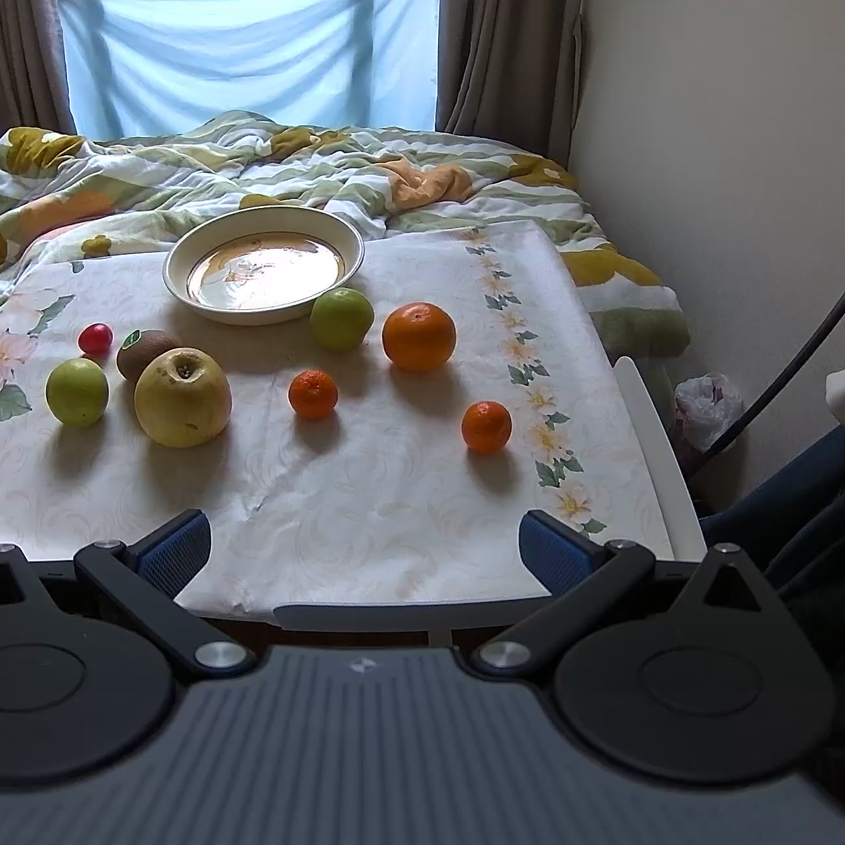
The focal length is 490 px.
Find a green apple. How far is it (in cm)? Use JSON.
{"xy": [182, 394], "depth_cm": 30.7}
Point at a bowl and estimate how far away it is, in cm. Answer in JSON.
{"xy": [258, 265], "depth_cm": 48.1}
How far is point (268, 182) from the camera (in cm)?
104.9
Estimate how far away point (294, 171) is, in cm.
108.1
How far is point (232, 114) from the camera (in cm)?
128.3
